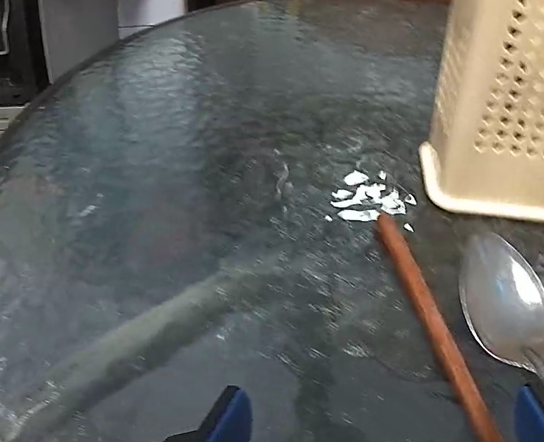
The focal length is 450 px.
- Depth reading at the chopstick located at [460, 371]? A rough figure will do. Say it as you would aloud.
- one hundred thirty-eight millimetres
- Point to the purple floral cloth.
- not visible
